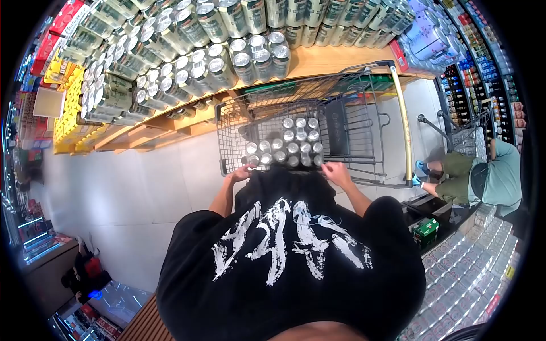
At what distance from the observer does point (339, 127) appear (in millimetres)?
764

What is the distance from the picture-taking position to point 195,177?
1314 millimetres

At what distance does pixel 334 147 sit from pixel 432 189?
42.79 inches

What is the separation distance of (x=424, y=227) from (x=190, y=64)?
5.623ft

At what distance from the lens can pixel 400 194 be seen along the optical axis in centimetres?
137.8

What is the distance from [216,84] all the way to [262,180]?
0.387m

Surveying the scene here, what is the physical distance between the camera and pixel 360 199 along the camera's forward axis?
20.84 inches

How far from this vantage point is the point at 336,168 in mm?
619

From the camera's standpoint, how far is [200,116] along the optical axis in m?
1.013

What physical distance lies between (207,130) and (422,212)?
199.4 centimetres

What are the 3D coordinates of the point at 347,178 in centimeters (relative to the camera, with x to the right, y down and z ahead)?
(30.5, 3.5, 61.4)

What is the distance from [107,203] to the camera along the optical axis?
204.2cm

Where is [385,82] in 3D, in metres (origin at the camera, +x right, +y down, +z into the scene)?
(0.706, -0.521, 0.770)

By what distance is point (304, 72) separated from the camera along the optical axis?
622 millimetres

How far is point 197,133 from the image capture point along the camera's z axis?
132.9cm

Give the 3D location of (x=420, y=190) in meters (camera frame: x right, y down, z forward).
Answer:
(1.624, 0.226, 1.302)

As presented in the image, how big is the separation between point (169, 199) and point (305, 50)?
156.5 cm
